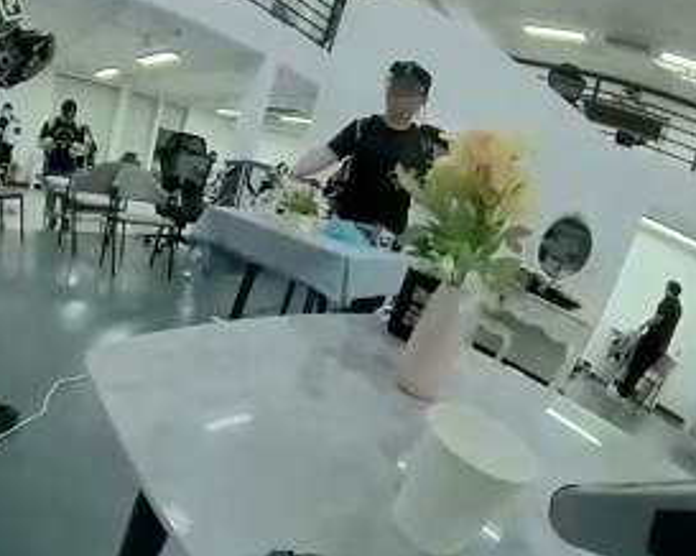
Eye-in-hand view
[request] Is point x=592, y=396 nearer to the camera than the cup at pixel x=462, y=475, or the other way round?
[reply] The cup at pixel x=462, y=475, it seems.
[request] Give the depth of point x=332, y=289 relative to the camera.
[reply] Approximately 130.8 cm.
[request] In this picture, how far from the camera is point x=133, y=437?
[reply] About 20.6 cm from the camera.
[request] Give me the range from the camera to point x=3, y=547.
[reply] Somewhere near 57.6 cm.
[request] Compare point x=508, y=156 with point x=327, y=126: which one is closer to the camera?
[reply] Going with point x=508, y=156.
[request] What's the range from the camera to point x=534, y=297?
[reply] Looks like 307.8 cm.
